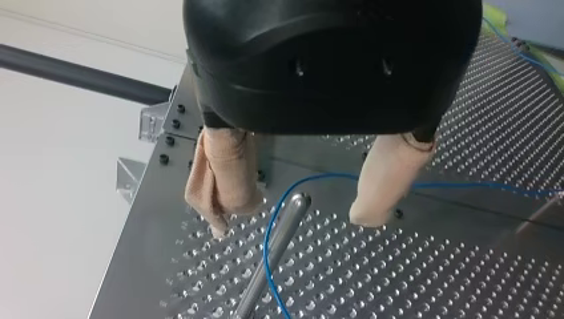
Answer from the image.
- I need the actual distance from the surface at (184, 85) to the surface at (244, 218), not the on-screen one. (in meters)
- Looks like 0.214 m.
- Kindly provide the distance between the surface at (176, 271) and the surface at (25, 69). (in meters)
- It's about 0.362 m.
- What's the straight distance from the surface at (17, 265) over to the surface at (19, 158) in meters?
- 0.358 m or so.
